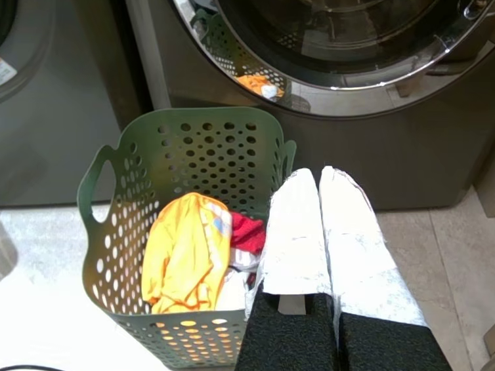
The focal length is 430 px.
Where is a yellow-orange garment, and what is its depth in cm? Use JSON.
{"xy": [186, 255], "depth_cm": 72.5}
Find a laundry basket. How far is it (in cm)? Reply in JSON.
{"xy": [215, 152], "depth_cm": 78.3}
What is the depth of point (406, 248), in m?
0.888
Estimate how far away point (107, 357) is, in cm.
73.8
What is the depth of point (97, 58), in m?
0.688
